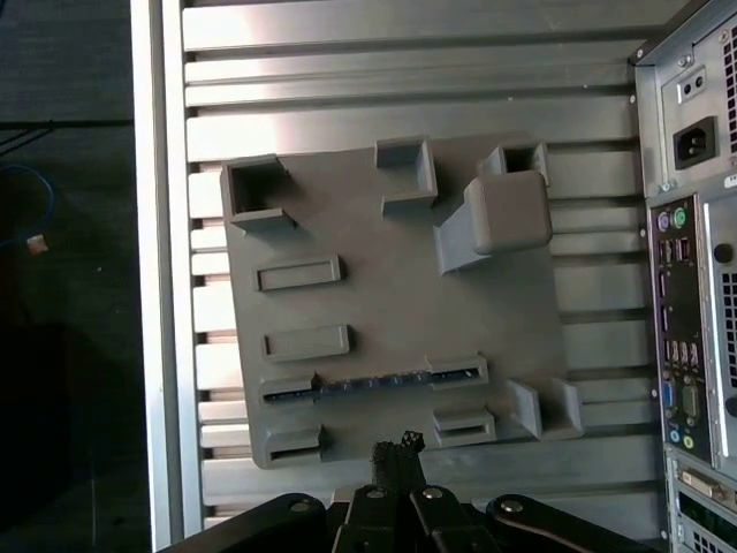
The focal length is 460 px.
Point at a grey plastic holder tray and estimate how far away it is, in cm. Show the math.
Location: (370, 345)
Endpoints: (236, 316), (553, 280)
Apparent size = sqrt((553 - 236)^2 + (316 - 280)^2) = 319 px
Physical size ≈ 21.6 cm
Depth = focal length * physical size / apparent size = 460 * 21.6 / 319 = 31.1 cm
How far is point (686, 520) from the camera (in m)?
0.281
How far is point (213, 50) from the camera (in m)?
0.321
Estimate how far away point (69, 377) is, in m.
1.141
